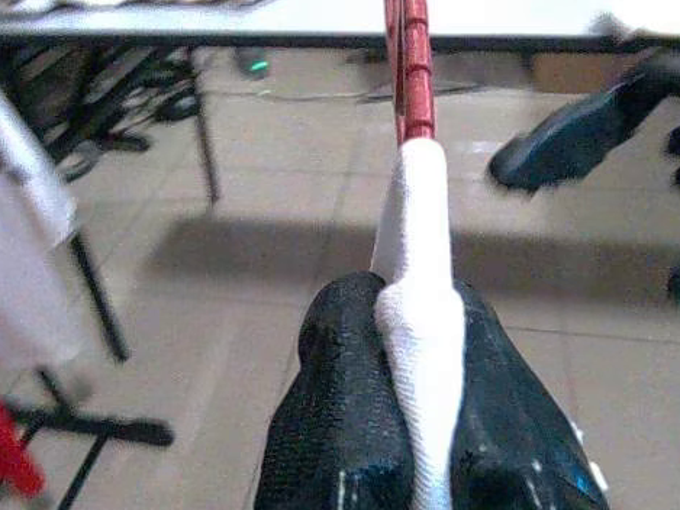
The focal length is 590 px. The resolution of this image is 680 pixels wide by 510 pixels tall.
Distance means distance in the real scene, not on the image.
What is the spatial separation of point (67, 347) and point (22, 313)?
8.8 cm

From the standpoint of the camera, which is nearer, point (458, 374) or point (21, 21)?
point (458, 374)

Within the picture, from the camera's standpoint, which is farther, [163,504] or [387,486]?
[163,504]

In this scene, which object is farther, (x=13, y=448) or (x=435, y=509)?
(x=13, y=448)

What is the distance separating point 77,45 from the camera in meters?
0.732

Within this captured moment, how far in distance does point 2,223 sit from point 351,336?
82.2 cm

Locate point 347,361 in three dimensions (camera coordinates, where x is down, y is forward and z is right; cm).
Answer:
(1.2, 6.3, 0.1)

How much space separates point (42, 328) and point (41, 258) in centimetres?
11.8

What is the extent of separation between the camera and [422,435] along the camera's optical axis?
0.061m

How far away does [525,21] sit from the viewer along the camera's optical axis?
677 millimetres

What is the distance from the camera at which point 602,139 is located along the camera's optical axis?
20.9 centimetres

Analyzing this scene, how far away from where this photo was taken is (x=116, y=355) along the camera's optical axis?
47.08 inches

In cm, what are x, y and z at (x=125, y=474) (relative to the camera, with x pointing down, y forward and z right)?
(37.9, 100.9, -37.0)

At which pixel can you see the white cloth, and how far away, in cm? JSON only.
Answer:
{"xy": [418, 342], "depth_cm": 6.5}

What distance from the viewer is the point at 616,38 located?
0.634 m

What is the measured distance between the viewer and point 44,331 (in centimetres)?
87.0

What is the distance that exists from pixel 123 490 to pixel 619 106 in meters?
1.015

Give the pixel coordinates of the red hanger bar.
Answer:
(406, 25)

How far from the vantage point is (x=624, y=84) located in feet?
0.687
